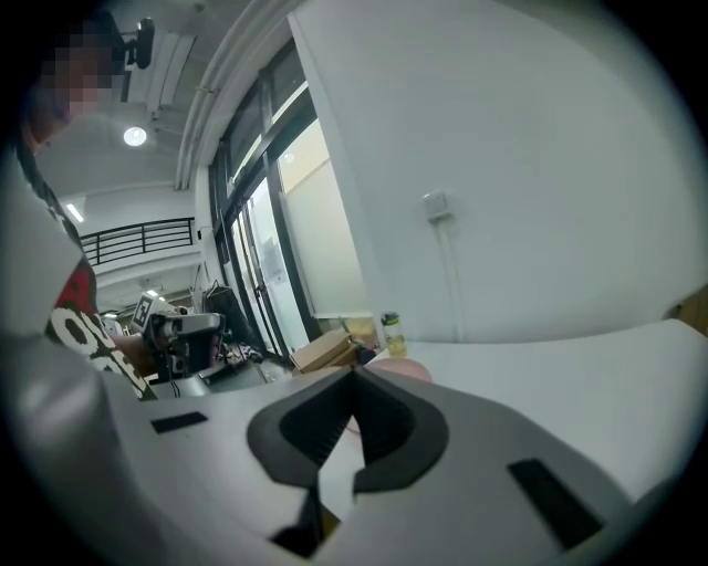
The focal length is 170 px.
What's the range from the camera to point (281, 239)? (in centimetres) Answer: 147.5
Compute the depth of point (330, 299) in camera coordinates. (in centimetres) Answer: 141.3
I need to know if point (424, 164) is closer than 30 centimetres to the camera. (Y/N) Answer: N
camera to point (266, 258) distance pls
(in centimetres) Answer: 184.3
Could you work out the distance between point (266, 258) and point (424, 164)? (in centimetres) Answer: 188.3
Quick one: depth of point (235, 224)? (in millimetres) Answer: 2262
